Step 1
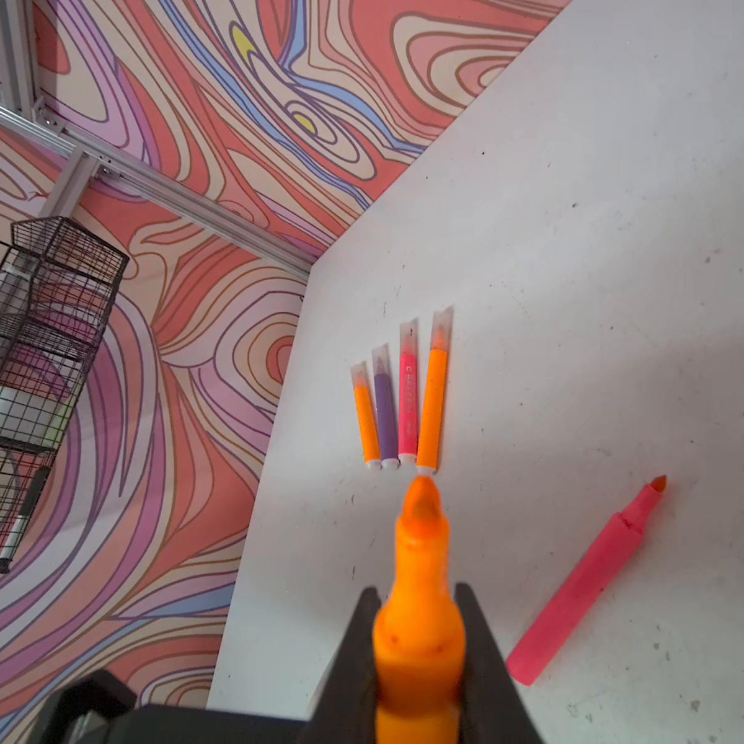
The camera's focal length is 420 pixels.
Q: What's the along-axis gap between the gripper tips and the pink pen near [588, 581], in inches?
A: Around 2.7 inches
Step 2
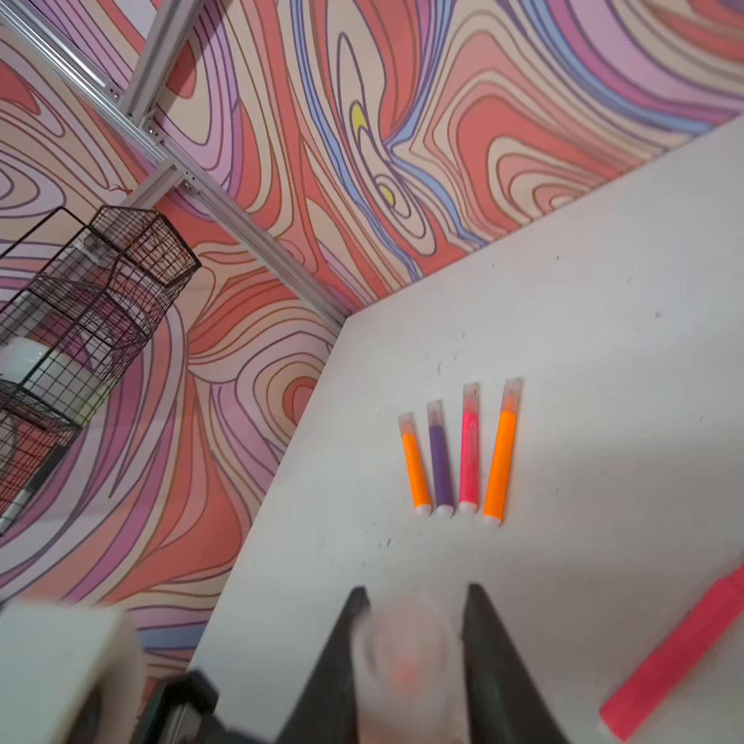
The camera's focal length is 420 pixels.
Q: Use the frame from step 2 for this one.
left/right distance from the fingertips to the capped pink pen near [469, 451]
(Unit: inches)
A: Right by 2.3 inches
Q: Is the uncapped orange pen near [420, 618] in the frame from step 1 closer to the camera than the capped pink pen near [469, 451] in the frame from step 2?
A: Yes
